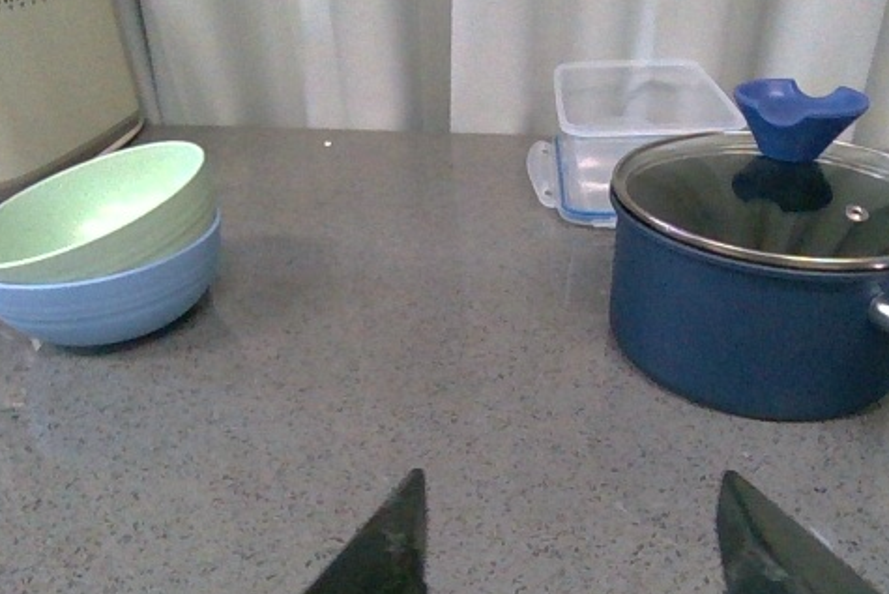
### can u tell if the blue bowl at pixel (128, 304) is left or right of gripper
Going by the photo, left.

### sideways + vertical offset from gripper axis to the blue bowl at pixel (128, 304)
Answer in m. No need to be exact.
Move 0.19 m left and 0.11 m down.

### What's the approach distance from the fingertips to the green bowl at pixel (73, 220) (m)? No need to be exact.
It's 0.34 m.

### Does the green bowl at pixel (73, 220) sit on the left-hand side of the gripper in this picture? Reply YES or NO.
YES

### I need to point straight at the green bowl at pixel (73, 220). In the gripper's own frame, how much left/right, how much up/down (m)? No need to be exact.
It's 0.27 m left and 0.10 m down.

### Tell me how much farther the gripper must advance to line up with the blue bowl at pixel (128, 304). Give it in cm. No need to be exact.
Roughly 25 cm ahead of the tips.

